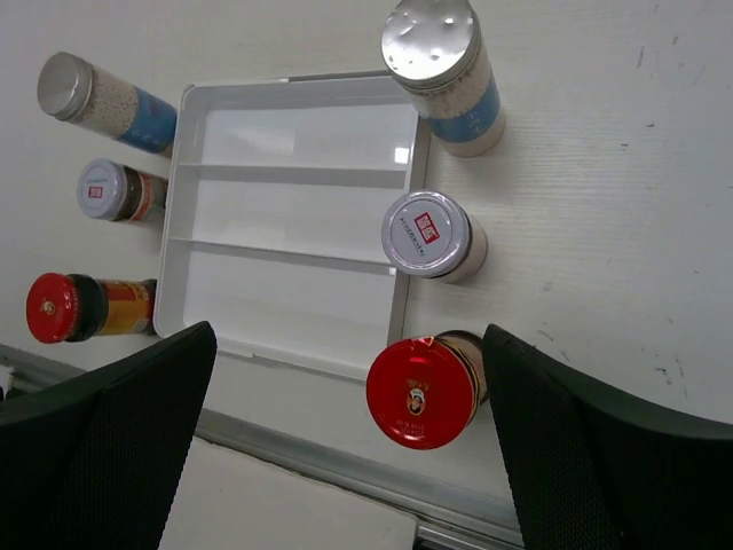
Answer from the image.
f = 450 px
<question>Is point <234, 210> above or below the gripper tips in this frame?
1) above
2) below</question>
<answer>1</answer>
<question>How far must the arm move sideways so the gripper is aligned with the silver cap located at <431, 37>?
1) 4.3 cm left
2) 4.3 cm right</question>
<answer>2</answer>
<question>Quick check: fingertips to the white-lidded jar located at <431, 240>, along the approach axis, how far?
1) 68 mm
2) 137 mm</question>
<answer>2</answer>
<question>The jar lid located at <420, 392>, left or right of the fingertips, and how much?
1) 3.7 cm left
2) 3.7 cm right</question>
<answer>2</answer>
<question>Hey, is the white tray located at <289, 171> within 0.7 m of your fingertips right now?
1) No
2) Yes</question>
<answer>2</answer>
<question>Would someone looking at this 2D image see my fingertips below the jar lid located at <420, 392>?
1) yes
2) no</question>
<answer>2</answer>
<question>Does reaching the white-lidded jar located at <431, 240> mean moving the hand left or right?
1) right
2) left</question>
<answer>1</answer>
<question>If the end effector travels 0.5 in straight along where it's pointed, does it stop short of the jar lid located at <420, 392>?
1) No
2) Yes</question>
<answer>2</answer>
